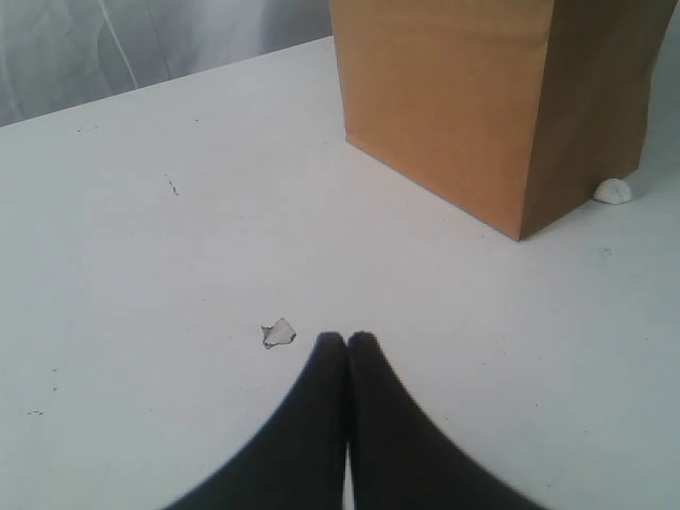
Query: At what distance from the camera does the bag seen at (456, 106) appear in inches?
Result: 13.6 inches
Query: What depth does the camera see the spot at (30, 410) at in inches?
Result: 11.8 inches
Query: Estimate how far the spot at (30, 410) lies from the bag seen at (456, 106) in the physical scene. I need it in inches.
Result: 12.4 inches
Query: what is distance of the spot at (319, 332) to the camera
I need it in inches.
Result: 12.6 inches
Query: For this image, determine the depth of the spot at (634, 242). I need it in inches.
Result: 13.8 inches
Query: Which object has the greater depth, the spot at (517, 272) or the spot at (126, 422)?
Result: the spot at (517, 272)
Query: Does the camera see the spot at (651, 445) at a greater distance than the spot at (74, 97)? Answer yes or no.
Result: no
